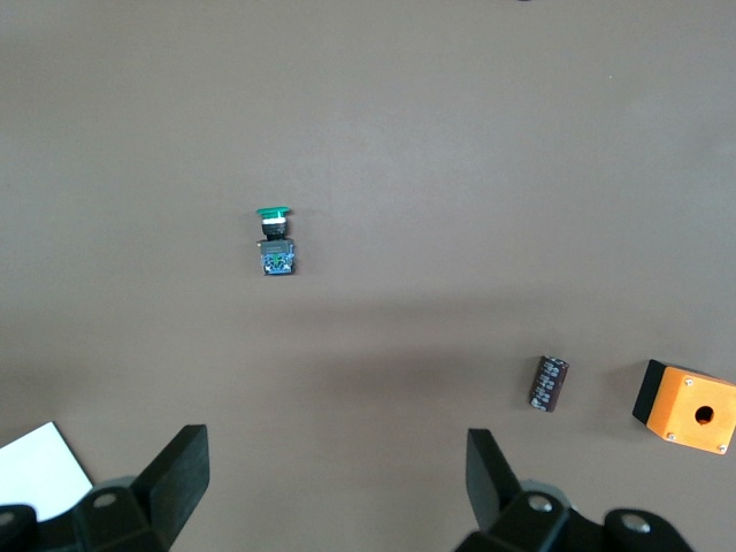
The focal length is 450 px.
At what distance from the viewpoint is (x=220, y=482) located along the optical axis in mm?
581

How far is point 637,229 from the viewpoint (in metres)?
0.530

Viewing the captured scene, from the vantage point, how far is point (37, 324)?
564 millimetres

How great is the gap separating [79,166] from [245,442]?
0.401 meters

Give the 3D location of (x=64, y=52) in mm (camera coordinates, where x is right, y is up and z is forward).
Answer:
(-365, 269, 526)

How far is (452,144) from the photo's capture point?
525mm

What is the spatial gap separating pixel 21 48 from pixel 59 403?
0.439m

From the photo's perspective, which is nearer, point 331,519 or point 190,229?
point 190,229

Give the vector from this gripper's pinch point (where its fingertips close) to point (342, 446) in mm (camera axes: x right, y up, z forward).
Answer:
(-26, -157, 406)

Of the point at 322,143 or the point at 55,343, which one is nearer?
the point at 322,143

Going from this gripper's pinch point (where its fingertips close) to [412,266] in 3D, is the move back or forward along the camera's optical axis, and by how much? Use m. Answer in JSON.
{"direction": "forward", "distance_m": 0.379}

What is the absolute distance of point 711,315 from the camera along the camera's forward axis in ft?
1.766

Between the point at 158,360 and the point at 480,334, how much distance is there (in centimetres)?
40.8

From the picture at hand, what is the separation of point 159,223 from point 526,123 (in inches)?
18.03

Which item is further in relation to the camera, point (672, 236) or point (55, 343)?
point (55, 343)

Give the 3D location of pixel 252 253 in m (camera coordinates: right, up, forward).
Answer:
(-0.145, 0.030, 0.547)

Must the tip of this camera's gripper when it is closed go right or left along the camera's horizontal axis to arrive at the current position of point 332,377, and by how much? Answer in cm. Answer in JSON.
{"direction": "left", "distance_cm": 3.7}

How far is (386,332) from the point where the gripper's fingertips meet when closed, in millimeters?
390

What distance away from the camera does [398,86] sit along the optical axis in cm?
51.9

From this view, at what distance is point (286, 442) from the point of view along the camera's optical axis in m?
0.572

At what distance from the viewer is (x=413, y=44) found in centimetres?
51.4

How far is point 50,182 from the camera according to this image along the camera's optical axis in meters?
0.544

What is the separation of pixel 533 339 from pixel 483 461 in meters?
0.456

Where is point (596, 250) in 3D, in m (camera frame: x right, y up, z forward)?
(0.272, 0.033, 0.534)

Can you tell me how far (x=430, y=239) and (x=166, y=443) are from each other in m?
0.431
